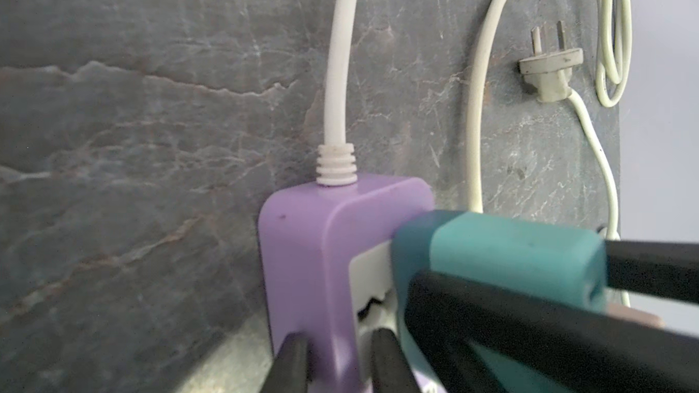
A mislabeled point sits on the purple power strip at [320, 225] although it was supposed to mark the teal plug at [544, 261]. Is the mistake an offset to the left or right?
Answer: left
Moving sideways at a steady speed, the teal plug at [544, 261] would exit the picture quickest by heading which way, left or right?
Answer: right
